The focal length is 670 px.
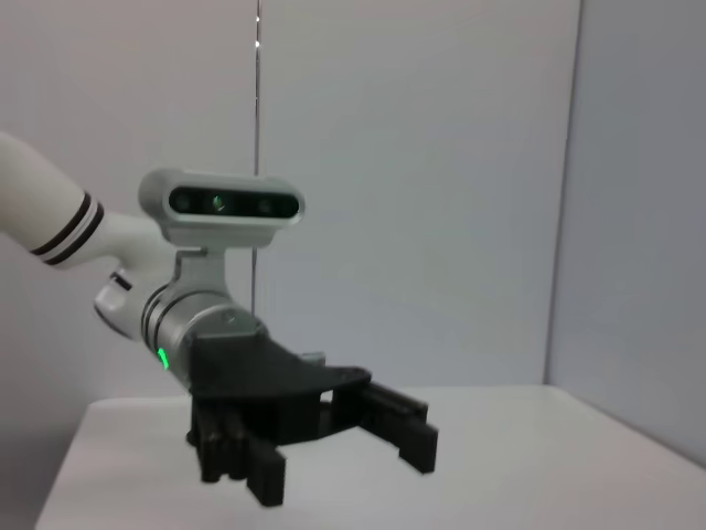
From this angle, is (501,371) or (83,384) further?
(501,371)

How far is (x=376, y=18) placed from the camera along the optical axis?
2.536 ft

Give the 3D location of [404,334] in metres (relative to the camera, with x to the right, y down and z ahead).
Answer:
(0.056, 0.086, 0.848)

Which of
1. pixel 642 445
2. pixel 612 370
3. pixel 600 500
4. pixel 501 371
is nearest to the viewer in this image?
pixel 600 500

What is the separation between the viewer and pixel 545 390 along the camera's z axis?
34.86 inches

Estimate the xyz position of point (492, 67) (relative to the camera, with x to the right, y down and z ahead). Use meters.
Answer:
(0.160, -0.241, 0.815)

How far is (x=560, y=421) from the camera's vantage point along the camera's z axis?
769 mm

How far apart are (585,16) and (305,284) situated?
1.545 ft

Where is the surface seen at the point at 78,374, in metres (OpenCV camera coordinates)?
(-0.313, 0.121, 0.750)

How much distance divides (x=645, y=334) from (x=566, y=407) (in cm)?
14.4

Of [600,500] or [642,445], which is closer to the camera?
[600,500]

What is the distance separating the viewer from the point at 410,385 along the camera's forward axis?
86.2 centimetres

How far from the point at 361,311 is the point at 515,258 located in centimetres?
21.4

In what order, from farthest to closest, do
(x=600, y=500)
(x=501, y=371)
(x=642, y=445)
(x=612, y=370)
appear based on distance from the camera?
(x=501, y=371) → (x=612, y=370) → (x=642, y=445) → (x=600, y=500)

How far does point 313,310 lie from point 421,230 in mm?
167

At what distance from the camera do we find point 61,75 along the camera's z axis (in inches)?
27.79

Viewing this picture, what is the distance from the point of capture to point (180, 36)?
0.727m

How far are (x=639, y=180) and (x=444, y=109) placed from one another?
0.237m

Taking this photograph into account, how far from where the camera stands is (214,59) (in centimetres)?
73.8

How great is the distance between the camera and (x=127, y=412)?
724 mm

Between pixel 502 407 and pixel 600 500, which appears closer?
pixel 600 500

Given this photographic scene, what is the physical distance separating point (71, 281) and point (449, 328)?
1.486ft

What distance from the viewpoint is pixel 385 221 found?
0.816 metres
